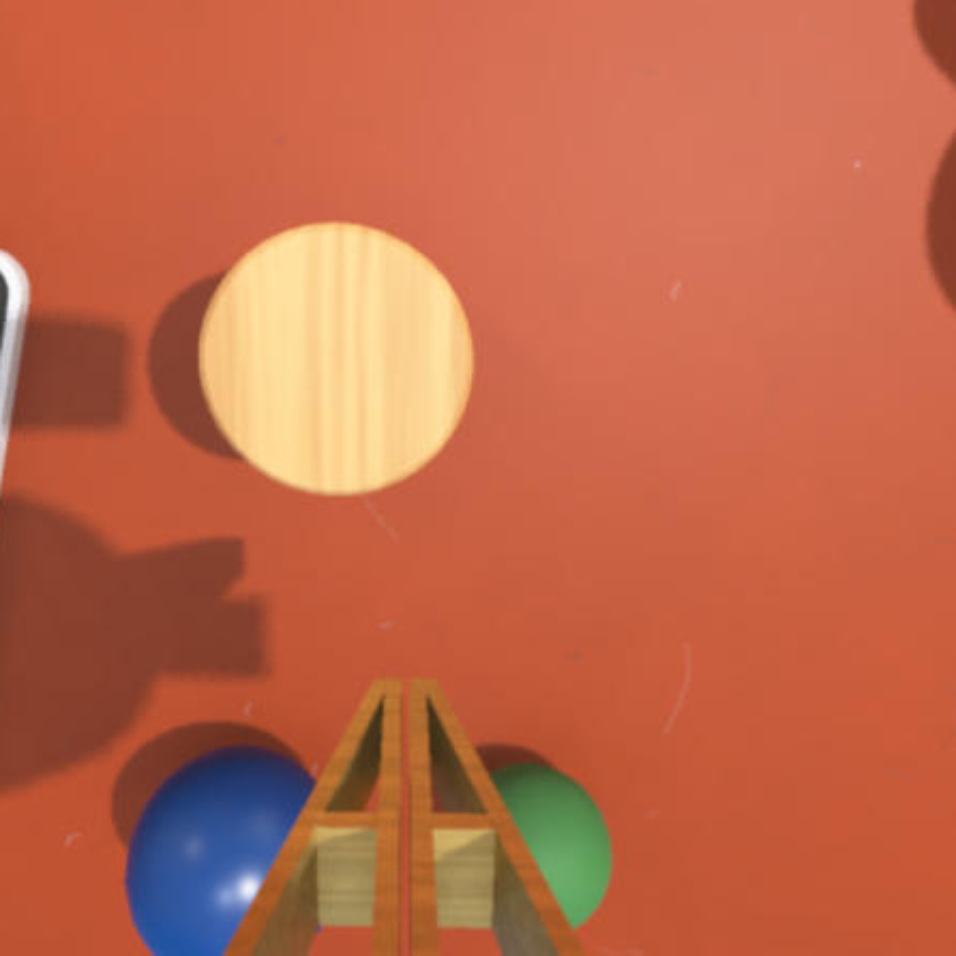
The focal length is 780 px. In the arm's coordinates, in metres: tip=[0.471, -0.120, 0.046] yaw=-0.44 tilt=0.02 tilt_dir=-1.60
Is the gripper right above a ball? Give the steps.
Ball: pixel (211, 845)
Going straight down, the gripper lands at: (402, 483)
Error right in the image ≈ -0.046 m
Error up in the image ≈ -0.076 m
Image right, in the arm's axes = (cos(yaw), sin(yaw)) = (cos(-0.44), sin(-0.44)) = (0.905, -0.426)
Image up, in the arm's axes = (-sin(yaw), cos(yaw)) = (0.426, 0.905)
Move = error right * image right + error up * image up = -0.046 * (0.905, -0.426) + (-0.076) * (0.426, 0.905) = (-0.074, -0.049) m
Goal = tip + move = (0.471, -0.120) + (-0.074, -0.049) = (0.397, -0.169) m
Distance to move = sqrt((-0.074)^2 + (-0.049)^2) = 0.089 m
Lined up (within 0.02 m)? 0.089 >= 0.02, so no
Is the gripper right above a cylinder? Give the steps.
Cylinder: pixel (335, 359)
Going straight down, the gripper lands at: (402, 483)
Error right in the image ≈ -0.012 m
Error up in the image ≈ 0.044 m
Image right, in the arm's axes = (cos(yaw), sin(yaw)) = (cos(-0.44), sin(-0.44)) = (0.905, -0.426)
Image up, in the arm's axes = (-sin(yaw), cos(yaw)) = (0.426, 0.905)
Move = error right * image right + error up * image up = -0.012 * (0.905, -0.426) + 0.044 * (0.426, 0.905) = (0.008, 0.045) m
Goal = tip + move = (0.471, -0.120) + (0.008, 0.045) = (0.479, -0.075) m
Distance to move = sqrt(0.008^2 + 0.045^2) = 0.046 m
Lined up (within 0.02 m)? 0.046 >= 0.02, so no
